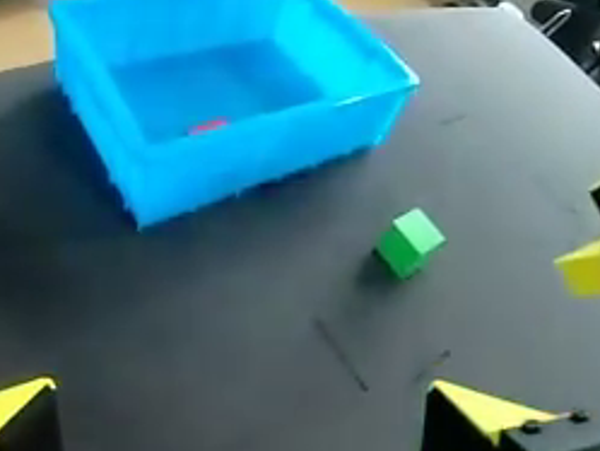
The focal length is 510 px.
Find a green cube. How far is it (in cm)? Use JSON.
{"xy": [408, 239], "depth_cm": 30.9}
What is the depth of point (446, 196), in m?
0.39
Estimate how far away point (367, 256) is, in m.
0.33
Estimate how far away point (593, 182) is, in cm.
46.5
